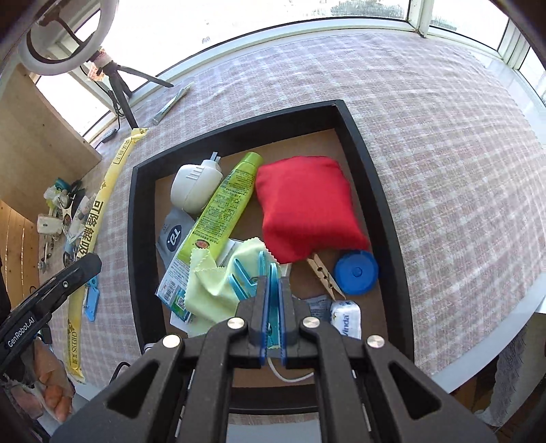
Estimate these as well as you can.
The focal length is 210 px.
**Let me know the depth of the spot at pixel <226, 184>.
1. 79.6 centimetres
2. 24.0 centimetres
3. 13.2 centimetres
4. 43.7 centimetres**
2

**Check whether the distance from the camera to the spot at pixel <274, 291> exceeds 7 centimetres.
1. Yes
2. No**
1

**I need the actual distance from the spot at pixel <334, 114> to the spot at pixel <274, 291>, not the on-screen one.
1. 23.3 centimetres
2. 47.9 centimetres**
1

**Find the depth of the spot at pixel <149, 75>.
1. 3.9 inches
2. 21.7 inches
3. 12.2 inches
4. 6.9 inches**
3

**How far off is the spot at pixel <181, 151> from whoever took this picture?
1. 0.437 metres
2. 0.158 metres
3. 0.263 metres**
3

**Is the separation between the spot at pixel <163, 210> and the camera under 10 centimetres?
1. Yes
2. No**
2

